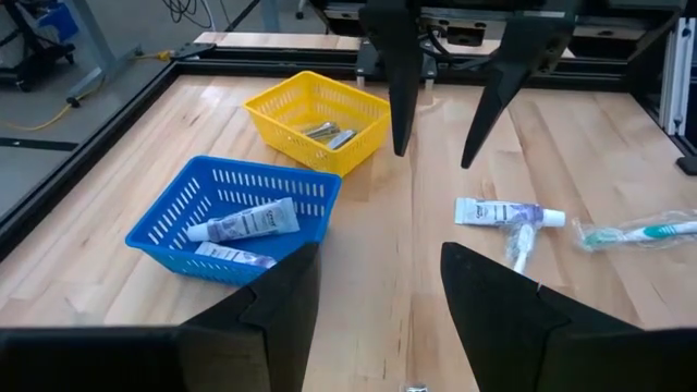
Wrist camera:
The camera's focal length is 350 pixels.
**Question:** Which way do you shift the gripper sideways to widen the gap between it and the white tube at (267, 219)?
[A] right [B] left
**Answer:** A

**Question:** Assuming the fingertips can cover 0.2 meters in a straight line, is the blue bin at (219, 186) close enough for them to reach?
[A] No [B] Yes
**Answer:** A

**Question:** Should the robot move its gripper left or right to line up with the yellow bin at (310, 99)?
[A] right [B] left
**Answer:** B

